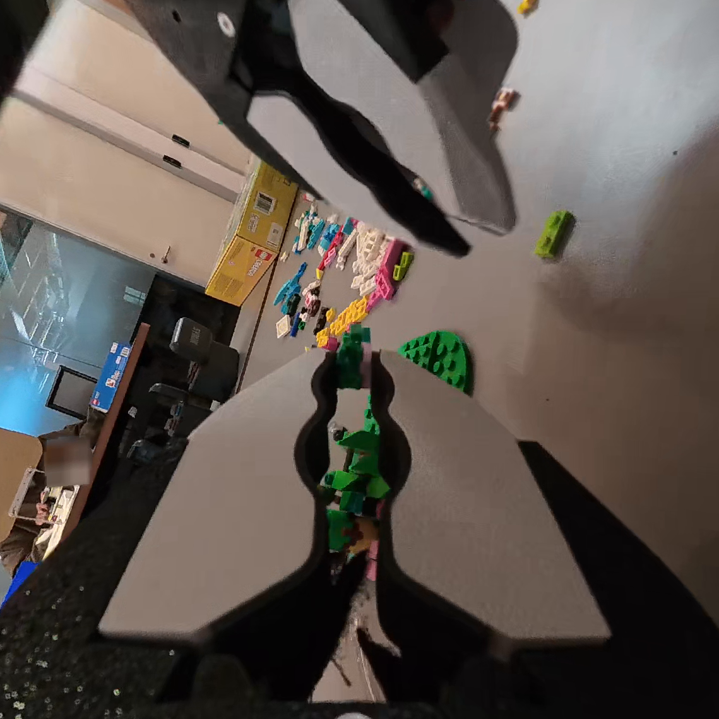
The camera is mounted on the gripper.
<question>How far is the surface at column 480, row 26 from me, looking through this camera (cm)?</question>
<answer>16.2 centimetres.</answer>
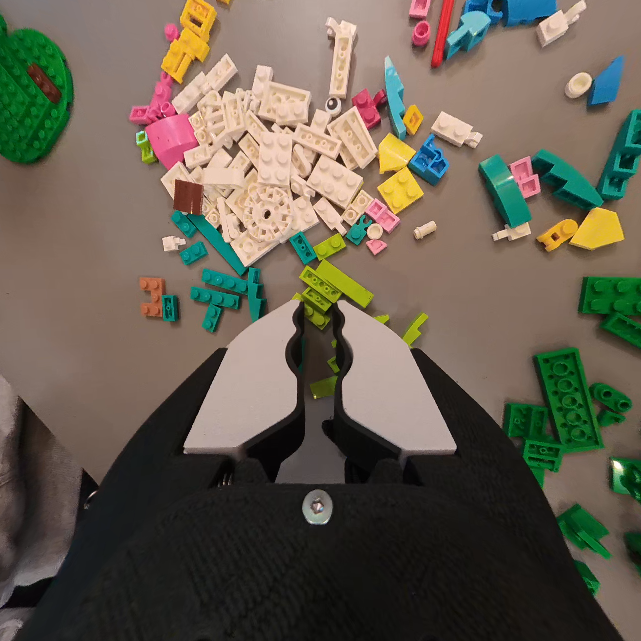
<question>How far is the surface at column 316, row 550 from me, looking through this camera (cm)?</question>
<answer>4.4 centimetres.</answer>
